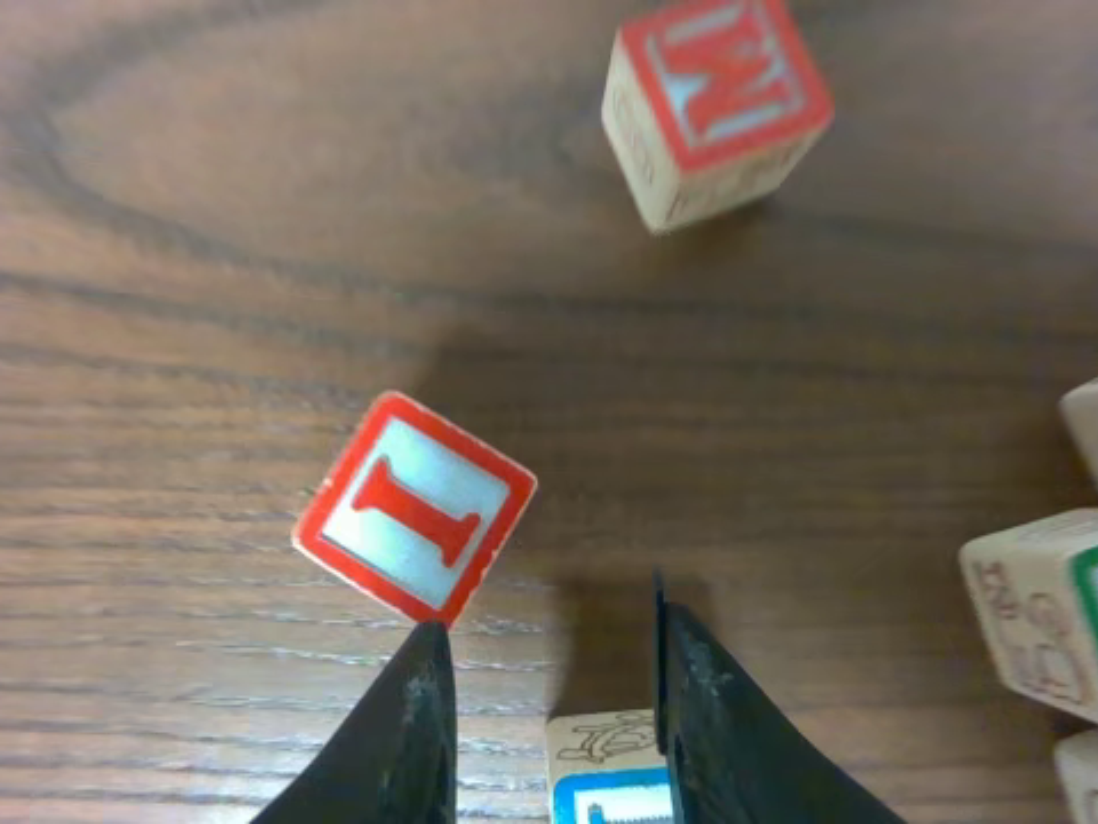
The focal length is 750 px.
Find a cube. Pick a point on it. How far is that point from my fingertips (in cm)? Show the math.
Where the fingertips would meet: pixel (533, 681), depth ≈ 9.5 cm
Cube: pixel (717, 101), depth ≈ 12.8 cm
Forward = object depth − fingertip depth = 12.8 − 9.5 = 3.3 cm
Right of the fingertips ≈ 3.2 cm
Down from the fingertips ≈ -8.8 cm
Straight-line distance = √(forward² + right² + down²) = √(3.3² + 3.2² + (-8.8)²) = 9.9 cm
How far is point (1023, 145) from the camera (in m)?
0.161
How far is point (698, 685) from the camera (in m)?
0.073
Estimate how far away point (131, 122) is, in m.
0.157
